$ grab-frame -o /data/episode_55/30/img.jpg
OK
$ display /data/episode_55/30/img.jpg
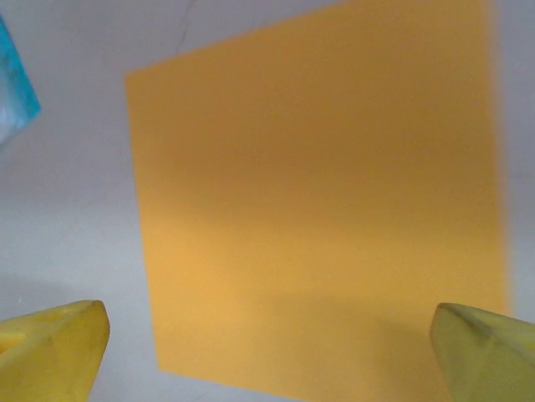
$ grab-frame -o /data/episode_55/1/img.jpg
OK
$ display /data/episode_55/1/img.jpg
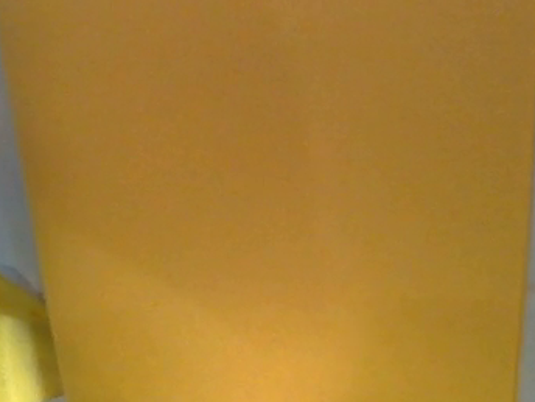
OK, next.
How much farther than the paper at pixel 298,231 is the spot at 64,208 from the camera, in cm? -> Approx. 4.4 centimeters
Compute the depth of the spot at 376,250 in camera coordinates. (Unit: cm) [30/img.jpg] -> Approx. 15.2 centimeters
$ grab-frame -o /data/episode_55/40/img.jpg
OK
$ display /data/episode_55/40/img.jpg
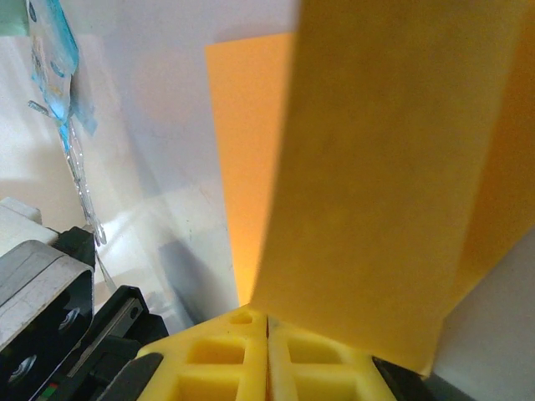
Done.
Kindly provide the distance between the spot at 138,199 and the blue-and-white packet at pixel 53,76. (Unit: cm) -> Approx. 15.6 centimeters
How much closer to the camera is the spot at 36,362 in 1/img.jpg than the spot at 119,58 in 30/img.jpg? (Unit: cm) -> 5.3 centimeters
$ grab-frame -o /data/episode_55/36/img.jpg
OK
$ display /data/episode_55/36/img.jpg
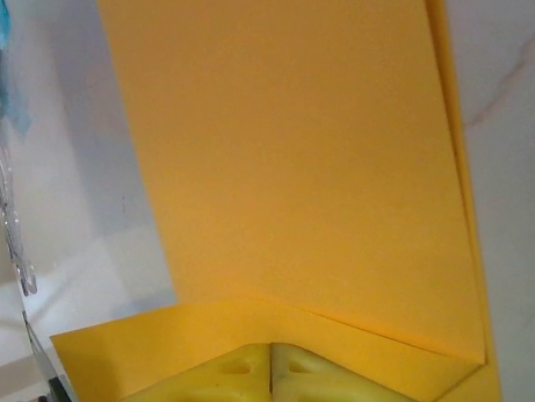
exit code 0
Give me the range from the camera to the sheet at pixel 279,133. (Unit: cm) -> Approx. 7.9 centimeters
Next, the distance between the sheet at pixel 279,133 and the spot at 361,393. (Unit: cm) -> Approx. 4.4 centimeters
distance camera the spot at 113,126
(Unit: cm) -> Approx. 15.3 centimeters
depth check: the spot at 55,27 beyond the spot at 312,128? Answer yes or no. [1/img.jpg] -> Yes
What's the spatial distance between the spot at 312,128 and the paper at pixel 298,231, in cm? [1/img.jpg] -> Approx. 1.6 centimeters
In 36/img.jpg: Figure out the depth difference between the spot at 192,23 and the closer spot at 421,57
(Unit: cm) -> Approx. 3.8 centimeters
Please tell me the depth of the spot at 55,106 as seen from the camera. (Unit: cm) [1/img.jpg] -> Approx. 12.9 centimeters
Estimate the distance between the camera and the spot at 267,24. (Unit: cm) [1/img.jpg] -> Approx. 8.7 centimeters
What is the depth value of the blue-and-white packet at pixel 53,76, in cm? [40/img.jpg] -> Approx. 27.1 centimeters
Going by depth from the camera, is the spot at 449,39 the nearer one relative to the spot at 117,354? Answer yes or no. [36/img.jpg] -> Yes
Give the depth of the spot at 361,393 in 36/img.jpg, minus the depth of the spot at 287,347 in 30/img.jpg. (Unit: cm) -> -10.6 centimeters
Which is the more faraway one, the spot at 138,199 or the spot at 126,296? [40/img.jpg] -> The spot at 138,199
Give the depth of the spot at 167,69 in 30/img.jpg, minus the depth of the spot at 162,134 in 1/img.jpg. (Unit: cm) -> 8.6 centimeters
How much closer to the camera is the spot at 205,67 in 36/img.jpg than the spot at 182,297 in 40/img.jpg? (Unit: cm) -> 10.2 centimeters
